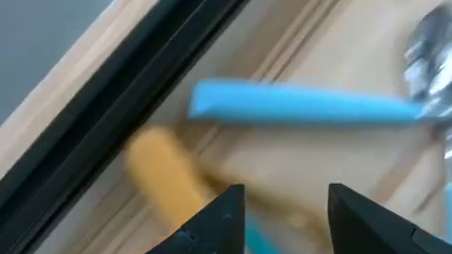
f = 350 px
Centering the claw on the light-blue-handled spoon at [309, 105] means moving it 0 inches to the right and 1 inch up.
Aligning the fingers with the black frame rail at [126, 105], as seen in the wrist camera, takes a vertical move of 1 inch up.
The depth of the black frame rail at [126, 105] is 5 inches.
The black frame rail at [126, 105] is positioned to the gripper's left.
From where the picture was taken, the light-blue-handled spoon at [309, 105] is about 5 inches away.
